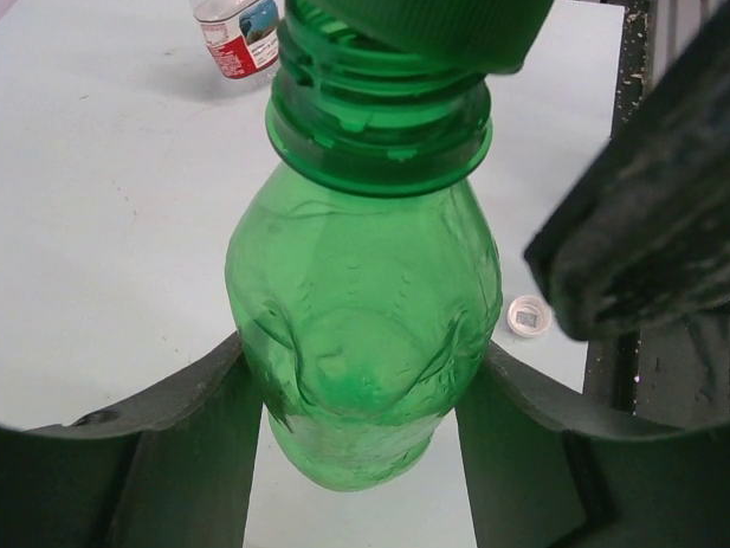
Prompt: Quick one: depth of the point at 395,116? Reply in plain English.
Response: Somewhere near 6.6 centimeters.

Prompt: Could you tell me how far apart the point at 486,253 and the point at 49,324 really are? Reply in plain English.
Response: Roughly 40.0 centimeters in a straight line.

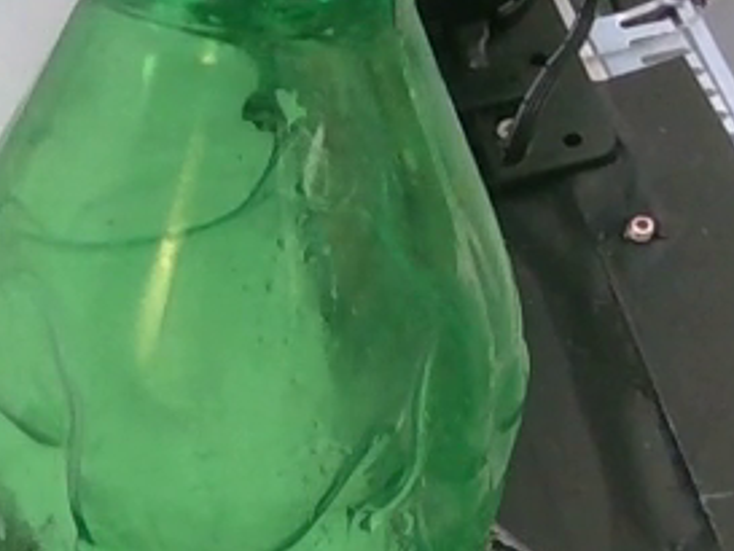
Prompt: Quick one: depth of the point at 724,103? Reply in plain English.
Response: Somewhere near 39.6 centimeters.

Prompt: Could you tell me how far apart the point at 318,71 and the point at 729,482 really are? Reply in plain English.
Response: Roughly 26.5 centimeters in a straight line.

